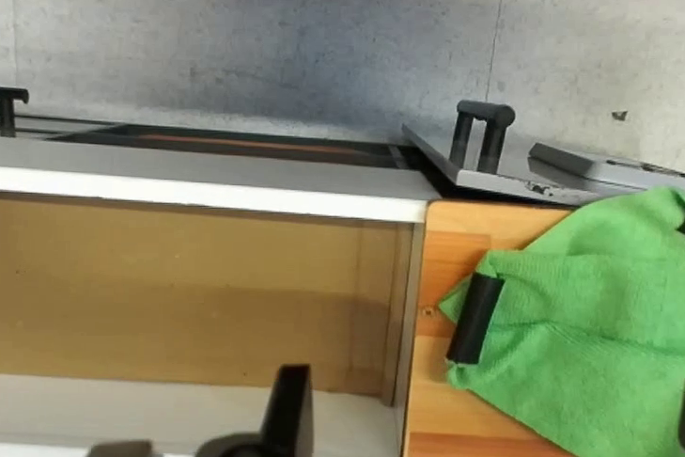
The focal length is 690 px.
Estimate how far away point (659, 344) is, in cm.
37.0
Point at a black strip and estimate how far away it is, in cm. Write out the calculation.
Location: (486, 285)
Edge pixels: (460, 363), (488, 275)
Apparent size = sqrt((488 - 460)**2 + (363 - 275)**2) = 92 px
Real size ~ 5.1 cm
Depth = focal length * real size / apparent size = 690 * 5.1 / 92 = 38.2 cm
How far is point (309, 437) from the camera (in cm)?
14.5
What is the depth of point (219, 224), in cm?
47.1
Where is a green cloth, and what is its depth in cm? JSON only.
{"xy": [629, 302], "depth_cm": 36.5}
